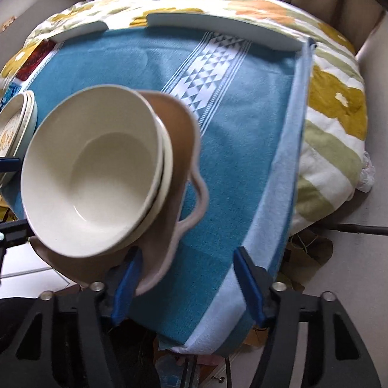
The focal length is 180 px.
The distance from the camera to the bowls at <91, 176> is 5 inches.
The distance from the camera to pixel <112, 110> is 5 inches.
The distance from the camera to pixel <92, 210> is 5 inches.
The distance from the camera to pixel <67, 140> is 5 inches.
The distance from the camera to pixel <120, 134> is 5 inches.
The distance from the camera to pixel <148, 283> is 4 inches.
